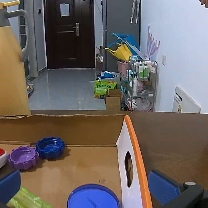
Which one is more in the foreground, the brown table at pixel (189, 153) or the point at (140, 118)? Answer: The brown table at pixel (189, 153).
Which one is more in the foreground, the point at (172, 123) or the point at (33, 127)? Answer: The point at (33, 127).
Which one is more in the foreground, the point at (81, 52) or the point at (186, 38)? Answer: The point at (186, 38).
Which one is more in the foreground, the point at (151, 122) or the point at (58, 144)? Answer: The point at (58, 144).
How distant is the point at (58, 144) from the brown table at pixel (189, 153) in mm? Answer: Approx. 261 millimeters.
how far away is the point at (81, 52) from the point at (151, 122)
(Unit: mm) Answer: Approx. 4166 millimeters.
